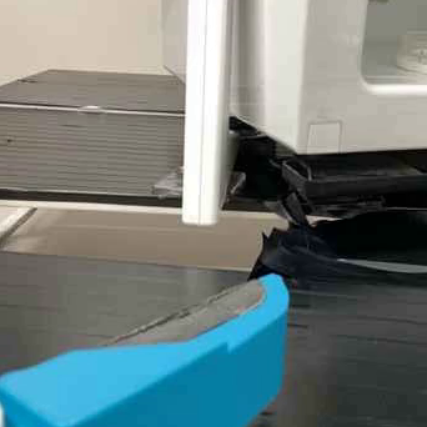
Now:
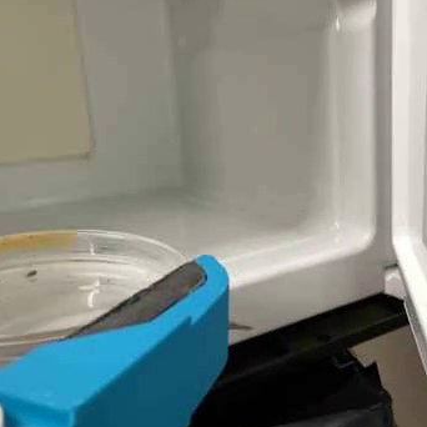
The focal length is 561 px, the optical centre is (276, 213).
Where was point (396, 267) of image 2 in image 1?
out of view
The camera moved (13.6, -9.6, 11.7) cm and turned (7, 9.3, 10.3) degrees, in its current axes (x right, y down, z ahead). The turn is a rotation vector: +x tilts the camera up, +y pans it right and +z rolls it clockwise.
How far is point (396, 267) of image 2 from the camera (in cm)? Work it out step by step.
Match in image 1: out of view, so can't triangulate
Depth by eye ~ 35.5 cm
